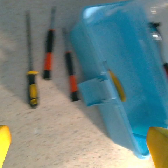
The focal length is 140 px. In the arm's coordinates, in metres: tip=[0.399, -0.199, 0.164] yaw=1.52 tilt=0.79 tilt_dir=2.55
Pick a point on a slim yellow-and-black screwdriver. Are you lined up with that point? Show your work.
Slim yellow-and-black screwdriver: pixel (33, 88)
Going straight down, the gripper lands at: (37, 119)
Error right in the image ≈ -0.012 m
Error up in the image ≈ 0.049 m
Image right, in the arm's axes = (cos(yaw), sin(yaw)) = (cos(1.52), sin(1.52)) = (0.051, 0.999)
Image up, in the arm's axes = (-sin(yaw), cos(yaw)) = (-0.999, 0.051)
Move = error right · image right + error up · image up = -0.012 · (0.051, 0.999) + 0.049 · (-0.999, 0.051) = (-0.050, -0.009) m
Goal = tip + move = (0.399, -0.199) + (-0.050, -0.009) = (0.349, -0.208) m
Distance to move = √((-0.050)² + (-0.009)²) = 0.051 m
Lined up (within 0.02 m)? 0.051 ≥ 0.02, so no
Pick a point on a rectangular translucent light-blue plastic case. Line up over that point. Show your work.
Rectangular translucent light-blue plastic case: pixel (128, 67)
Going straight down, the gripper lands at: (37, 119)
Error right in the image ≈ 0.207 m
Error up in the image ≈ 0.116 m
Image right, in the arm's axes = (cos(yaw), sin(yaw)) = (cos(1.52), sin(1.52)) = (0.051, 0.999)
Image up, in the arm's axes = (-sin(yaw), cos(yaw)) = (-0.999, 0.051)
Move = error right · image right + error up · image up = 0.207 · (0.051, 0.999) + 0.116 · (-0.999, 0.051) = (-0.105, 0.213) m
Goal = tip + move = (0.399, -0.199) + (-0.105, 0.213) = (0.294, 0.014) m
Distance to move = √((-0.105)² + 0.213²) = 0.237 m
Lined up before the move (within 0.02 m)? 0.237 ≥ 0.02, so no
